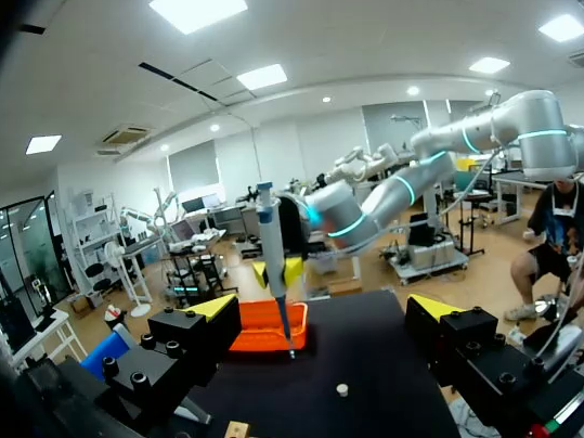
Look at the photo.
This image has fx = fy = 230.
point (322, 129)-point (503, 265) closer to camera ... point (503, 265)
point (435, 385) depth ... 1.0 ft
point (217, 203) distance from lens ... 18.5 ft
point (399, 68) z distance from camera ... 9.1 ft
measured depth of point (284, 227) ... 1.2 ft
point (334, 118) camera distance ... 16.1 ft
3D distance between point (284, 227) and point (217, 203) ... 18.5 ft
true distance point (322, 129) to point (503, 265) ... 14.8 ft
